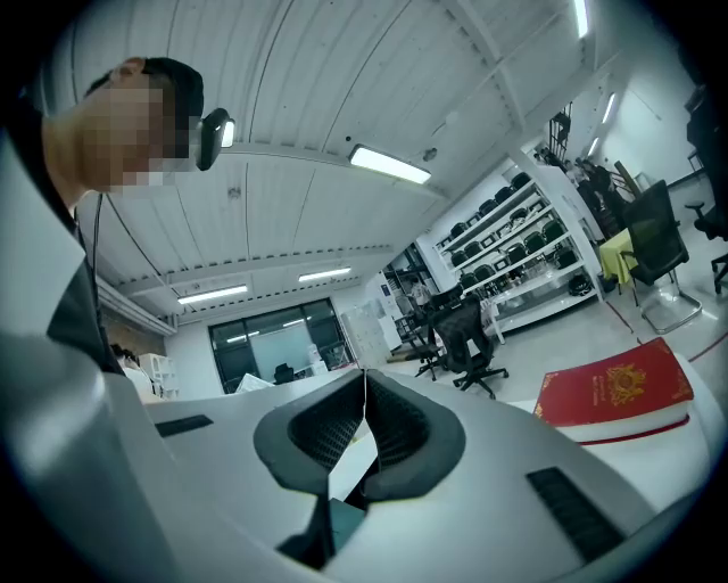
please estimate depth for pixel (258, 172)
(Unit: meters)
Seen from the camera, pixel (258, 172) lies at a depth of 1.420 meters.
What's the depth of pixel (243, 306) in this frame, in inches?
In this image, the depth of pixel (243, 306) is roughly 155.2 inches.
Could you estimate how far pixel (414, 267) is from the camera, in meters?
Relative to the camera, pixel (414, 267) sits at a depth of 5.841 meters.
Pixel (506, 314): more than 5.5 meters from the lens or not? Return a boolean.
false
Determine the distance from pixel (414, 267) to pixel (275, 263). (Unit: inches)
The distance of pixel (414, 267) from pixel (275, 263) is about 176.0 inches.
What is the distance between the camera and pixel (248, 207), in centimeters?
The z-distance from the camera to pixel (248, 207) is 175.0 centimeters.
